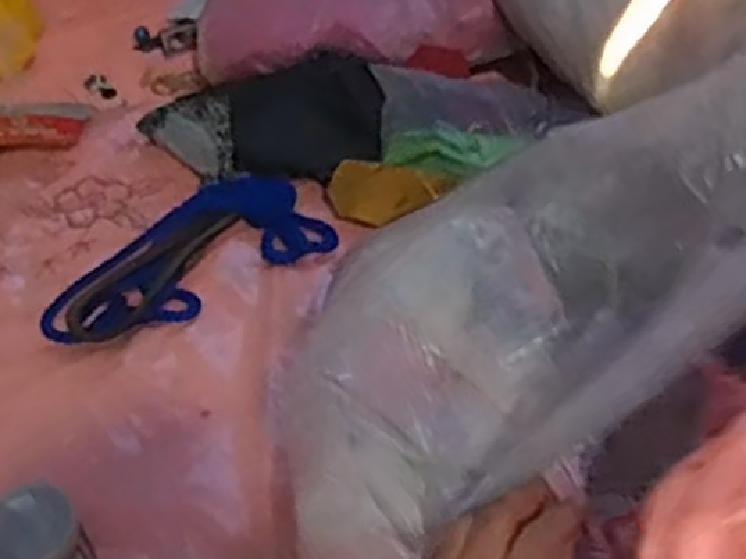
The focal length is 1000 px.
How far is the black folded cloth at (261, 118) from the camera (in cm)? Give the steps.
Endpoints: (147, 138), (371, 67)
True size ≈ 19.6 cm
Apparent size = sqrt((371 - 147)^2 + (138 - 67)^2) = 235 px
Distance from the camera = focal length * true size / apparent size = 1000 * 19.6 / 235 = 83.4 cm
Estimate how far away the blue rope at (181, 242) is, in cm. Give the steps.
Endpoints: (40, 326), (296, 204)
True size ≈ 21.5 cm
Apparent size = sqrt((296 - 40)^2 + (326 - 204)^2) = 284 px
Distance from the camera = focal length * true size / apparent size = 1000 * 21.5 / 284 = 75.7 cm
